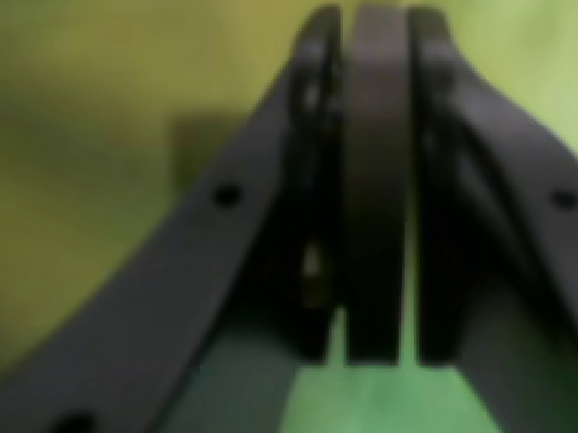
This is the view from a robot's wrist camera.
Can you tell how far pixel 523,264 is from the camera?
Approximately 76 millimetres.
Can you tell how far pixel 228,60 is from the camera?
Approximately 156 millimetres.
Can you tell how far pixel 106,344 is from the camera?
Approximately 69 millimetres.
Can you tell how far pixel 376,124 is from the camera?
Approximately 92 millimetres.
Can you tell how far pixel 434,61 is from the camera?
Approximately 101 millimetres.
